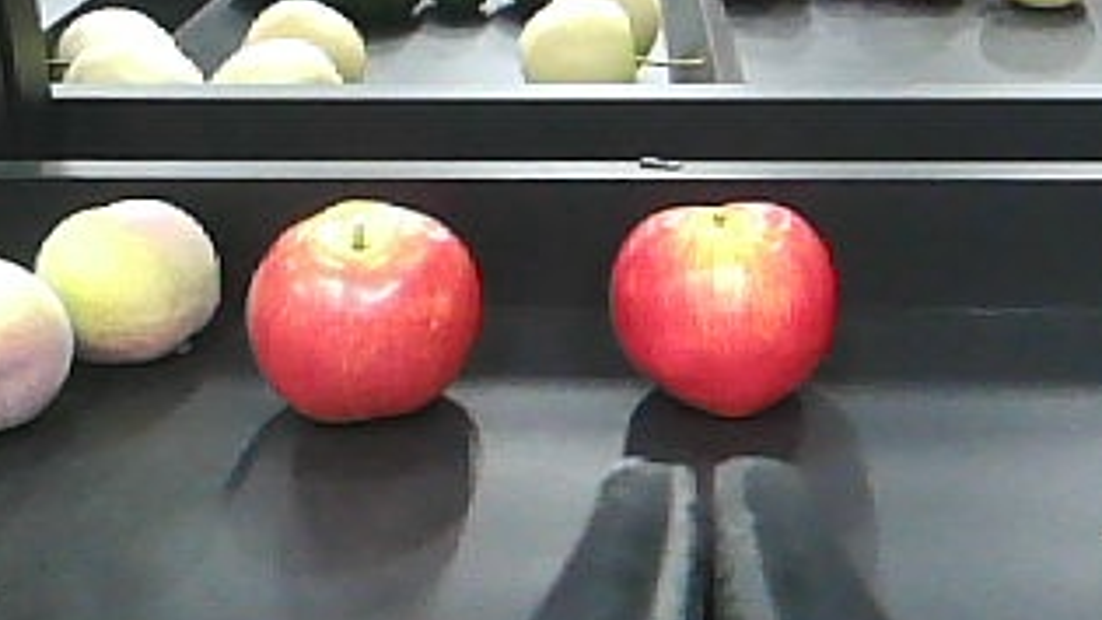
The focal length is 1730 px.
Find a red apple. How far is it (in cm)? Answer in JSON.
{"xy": [369, 285], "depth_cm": 71.5}
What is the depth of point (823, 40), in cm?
129.0
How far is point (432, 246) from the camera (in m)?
0.74
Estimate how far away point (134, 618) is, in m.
0.62
